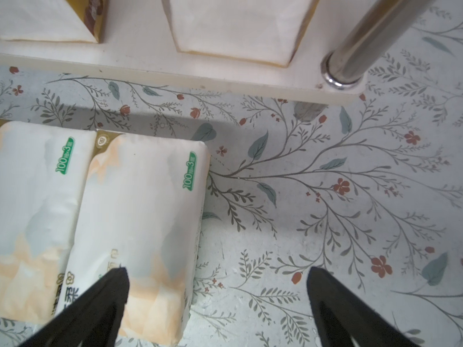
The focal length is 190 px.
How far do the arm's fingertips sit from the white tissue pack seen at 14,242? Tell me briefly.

Something like 15 centimeters.

